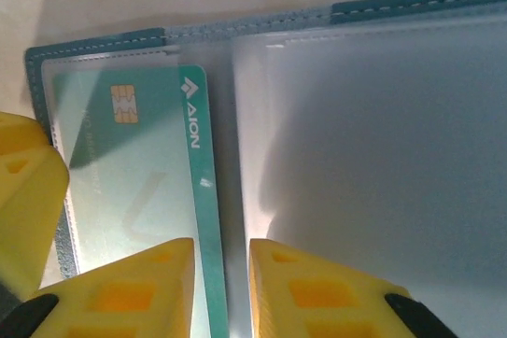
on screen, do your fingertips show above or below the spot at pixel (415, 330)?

above

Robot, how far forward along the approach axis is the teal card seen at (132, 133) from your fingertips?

2.6cm

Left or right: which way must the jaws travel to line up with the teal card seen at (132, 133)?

left

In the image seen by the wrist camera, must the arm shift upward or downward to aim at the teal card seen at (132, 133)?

up

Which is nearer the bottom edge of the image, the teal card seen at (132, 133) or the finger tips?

the finger tips

